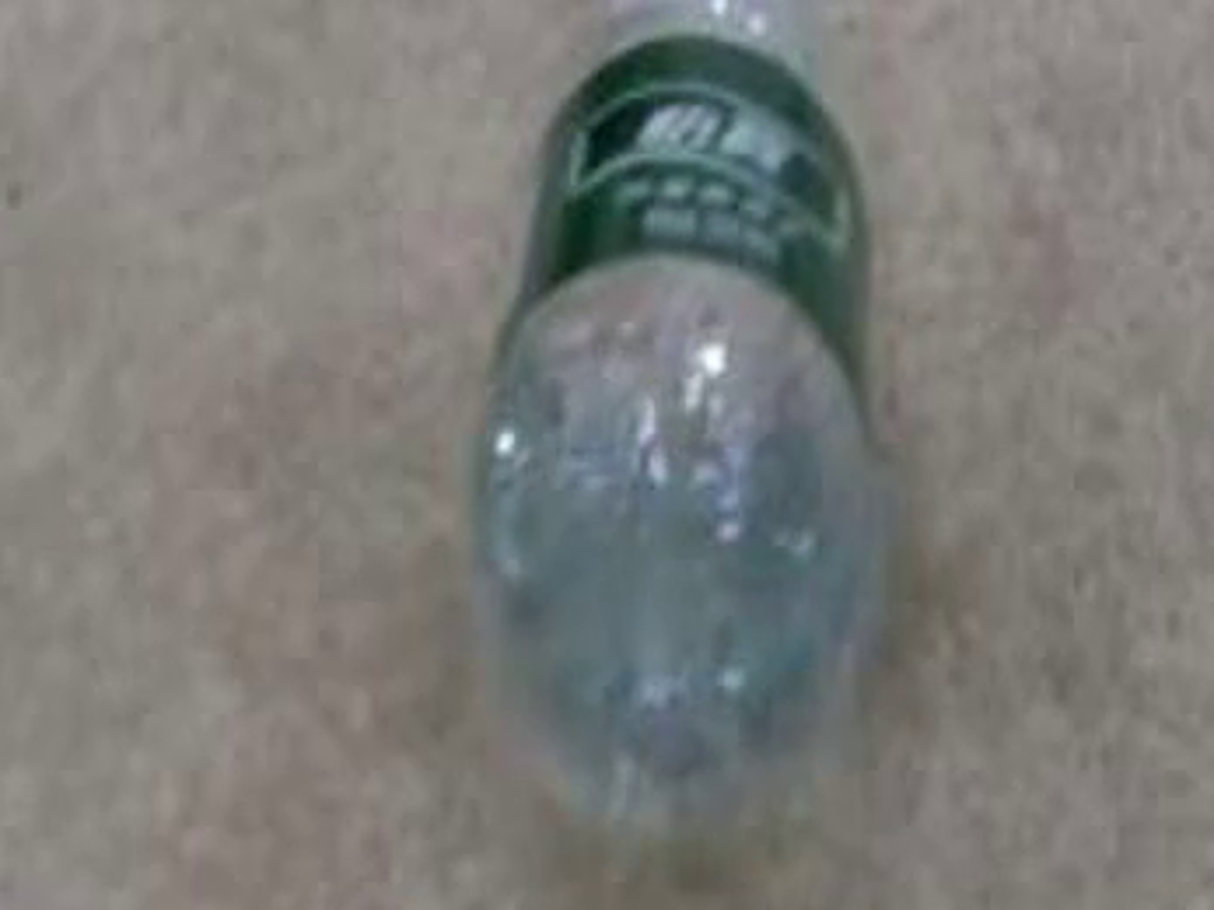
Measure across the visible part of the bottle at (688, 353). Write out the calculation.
Real span: about 5.2 cm
Edges: (495, 353), (869, 353)
Span in the image = 869 - 495 = 374 px
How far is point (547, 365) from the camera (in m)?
0.225
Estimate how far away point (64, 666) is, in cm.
31.7
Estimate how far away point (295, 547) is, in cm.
32.1
